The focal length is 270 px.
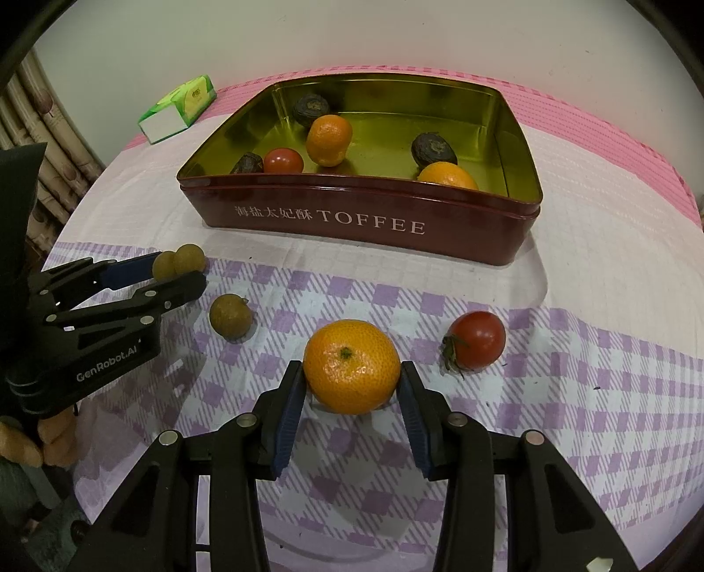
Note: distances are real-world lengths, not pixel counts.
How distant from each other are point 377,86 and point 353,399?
0.273m

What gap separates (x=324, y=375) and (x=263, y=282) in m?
0.084

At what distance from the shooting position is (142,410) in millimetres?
131

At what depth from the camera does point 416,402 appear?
0.284 ft

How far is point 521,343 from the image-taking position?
0.399ft

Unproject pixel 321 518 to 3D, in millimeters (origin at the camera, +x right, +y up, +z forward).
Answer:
(-14, -107, 99)

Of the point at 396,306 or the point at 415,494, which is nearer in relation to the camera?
the point at 415,494

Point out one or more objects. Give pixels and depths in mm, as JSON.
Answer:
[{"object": "tomato", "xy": [477, 339], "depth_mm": 107}, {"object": "tangerine", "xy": [352, 365], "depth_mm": 101}, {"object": "dark-red toffee tin", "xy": [378, 220], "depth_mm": 142}]

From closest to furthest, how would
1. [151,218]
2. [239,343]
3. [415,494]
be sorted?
[415,494] < [239,343] < [151,218]

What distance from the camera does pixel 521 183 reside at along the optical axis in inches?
5.29

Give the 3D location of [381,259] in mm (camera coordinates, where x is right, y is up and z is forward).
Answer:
(18, 23, 157)

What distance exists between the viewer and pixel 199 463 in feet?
0.201

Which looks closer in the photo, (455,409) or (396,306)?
(455,409)

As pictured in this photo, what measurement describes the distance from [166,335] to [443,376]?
0.174 meters

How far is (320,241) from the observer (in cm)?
16.8

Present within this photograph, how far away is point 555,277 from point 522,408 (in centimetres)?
8.2

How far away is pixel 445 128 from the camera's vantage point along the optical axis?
0.705 ft

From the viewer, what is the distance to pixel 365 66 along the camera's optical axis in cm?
32.3
